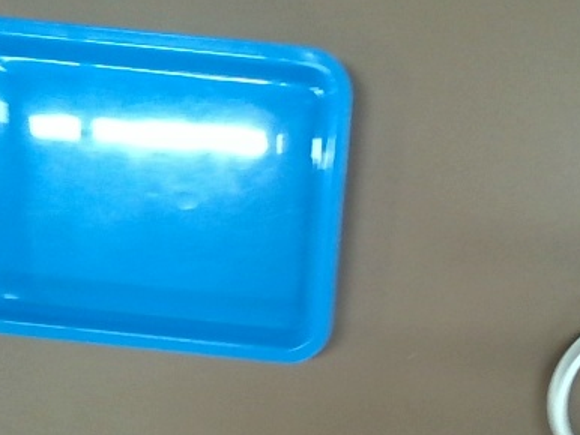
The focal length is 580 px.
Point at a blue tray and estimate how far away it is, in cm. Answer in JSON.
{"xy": [148, 180], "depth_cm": 51.0}
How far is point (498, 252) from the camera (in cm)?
52.0
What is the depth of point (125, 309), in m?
0.533
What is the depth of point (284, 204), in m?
0.513
